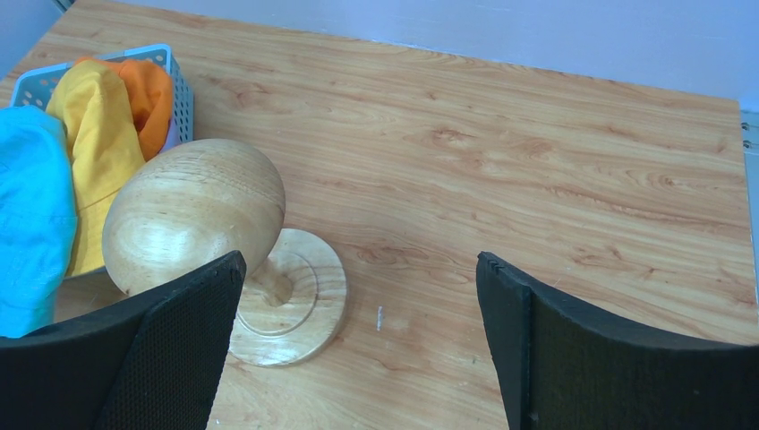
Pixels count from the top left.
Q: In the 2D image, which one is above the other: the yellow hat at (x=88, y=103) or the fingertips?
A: The yellow hat at (x=88, y=103) appears above the fingertips in the 2D image.
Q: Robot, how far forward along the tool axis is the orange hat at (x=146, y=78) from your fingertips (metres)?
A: 0.310 metres along the approach axis.
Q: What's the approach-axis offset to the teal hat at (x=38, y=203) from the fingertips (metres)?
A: Approx. 0.133 metres.
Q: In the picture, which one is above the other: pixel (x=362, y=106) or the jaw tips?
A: In the picture, pixel (x=362, y=106) is above the jaw tips.
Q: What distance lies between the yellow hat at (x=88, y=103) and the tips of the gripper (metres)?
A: About 0.354 metres straight-line.
